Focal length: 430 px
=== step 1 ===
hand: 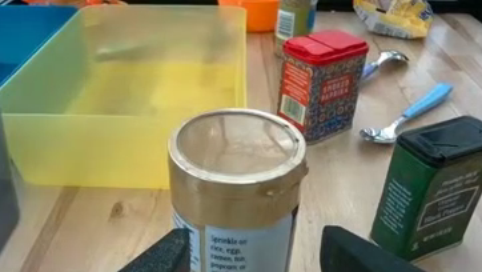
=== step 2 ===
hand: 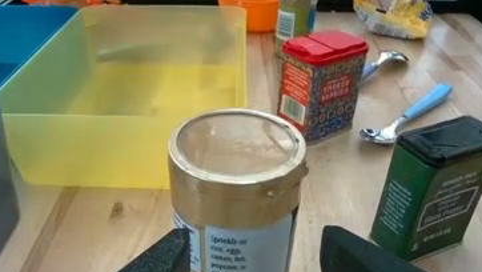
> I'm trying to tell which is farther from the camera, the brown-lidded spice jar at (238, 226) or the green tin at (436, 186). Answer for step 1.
The green tin
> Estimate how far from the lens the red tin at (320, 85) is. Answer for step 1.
0.359 meters
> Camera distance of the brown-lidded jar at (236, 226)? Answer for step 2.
0.172 meters
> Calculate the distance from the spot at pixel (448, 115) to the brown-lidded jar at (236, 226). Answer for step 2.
0.340 meters
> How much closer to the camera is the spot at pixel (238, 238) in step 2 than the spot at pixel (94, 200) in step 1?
0.138 meters
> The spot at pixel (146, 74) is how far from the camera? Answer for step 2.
0.502 meters
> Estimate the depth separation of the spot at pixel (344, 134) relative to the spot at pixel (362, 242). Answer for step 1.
0.309 meters
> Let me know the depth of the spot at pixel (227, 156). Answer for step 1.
0.179 meters
